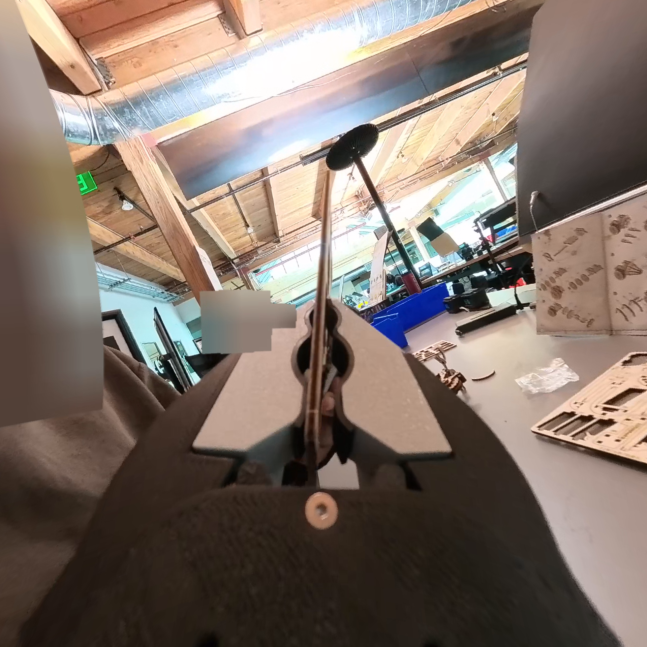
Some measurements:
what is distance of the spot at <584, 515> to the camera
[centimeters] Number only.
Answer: 17.5
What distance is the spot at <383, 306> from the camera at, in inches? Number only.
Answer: 51.5
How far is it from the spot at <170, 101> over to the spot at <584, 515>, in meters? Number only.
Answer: 2.560
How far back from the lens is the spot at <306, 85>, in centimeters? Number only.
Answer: 242.6
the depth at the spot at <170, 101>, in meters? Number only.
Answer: 1.797
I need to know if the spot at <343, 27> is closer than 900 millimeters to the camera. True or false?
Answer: false
